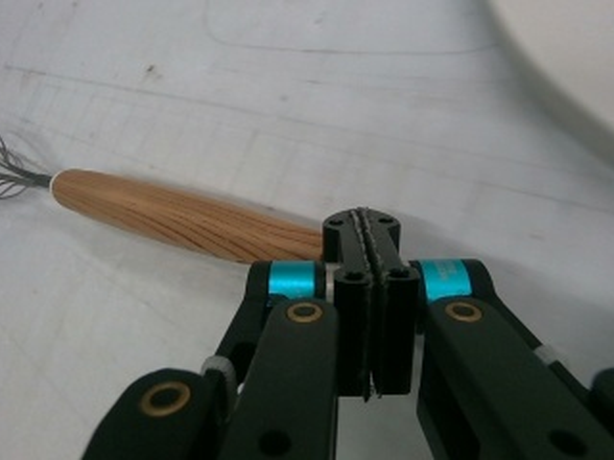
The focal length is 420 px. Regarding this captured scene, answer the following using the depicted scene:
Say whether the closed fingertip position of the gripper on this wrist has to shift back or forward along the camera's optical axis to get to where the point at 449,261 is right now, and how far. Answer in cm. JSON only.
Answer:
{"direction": "back", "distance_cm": 3.3}

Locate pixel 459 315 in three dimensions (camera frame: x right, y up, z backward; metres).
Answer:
(0.024, -0.013, -0.064)

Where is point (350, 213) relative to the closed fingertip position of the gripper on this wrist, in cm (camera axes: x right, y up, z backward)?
(-0.1, 1.0, 1.4)

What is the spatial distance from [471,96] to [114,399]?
0.482ft

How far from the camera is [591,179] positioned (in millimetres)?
87

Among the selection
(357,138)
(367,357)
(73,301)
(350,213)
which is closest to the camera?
(367,357)

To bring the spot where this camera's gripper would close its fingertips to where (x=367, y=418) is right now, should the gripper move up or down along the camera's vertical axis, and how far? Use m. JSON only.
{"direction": "down", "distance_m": 0.038}

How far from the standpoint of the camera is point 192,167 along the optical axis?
0.155m

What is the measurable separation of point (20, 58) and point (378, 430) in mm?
310

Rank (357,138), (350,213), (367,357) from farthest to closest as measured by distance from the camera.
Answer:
(357,138)
(350,213)
(367,357)

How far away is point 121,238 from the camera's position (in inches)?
6.49

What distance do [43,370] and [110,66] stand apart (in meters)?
0.144

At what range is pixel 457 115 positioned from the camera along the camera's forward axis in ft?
0.350

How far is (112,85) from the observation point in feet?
0.662

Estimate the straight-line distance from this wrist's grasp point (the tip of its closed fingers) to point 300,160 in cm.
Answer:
3.5

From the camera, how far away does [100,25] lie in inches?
8.85

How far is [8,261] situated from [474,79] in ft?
0.727

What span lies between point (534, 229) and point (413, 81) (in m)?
0.053

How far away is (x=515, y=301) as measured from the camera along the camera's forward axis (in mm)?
88

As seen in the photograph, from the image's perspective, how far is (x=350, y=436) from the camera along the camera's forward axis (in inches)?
3.87

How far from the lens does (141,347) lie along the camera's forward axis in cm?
14.3

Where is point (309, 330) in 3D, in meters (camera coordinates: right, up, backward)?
(0.000, -0.015, -0.061)

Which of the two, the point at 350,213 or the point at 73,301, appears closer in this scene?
the point at 350,213

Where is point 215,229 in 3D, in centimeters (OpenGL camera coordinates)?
(-2.3, 0.0, -10.8)

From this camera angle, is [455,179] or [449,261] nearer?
[449,261]

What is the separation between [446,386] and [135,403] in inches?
1.80
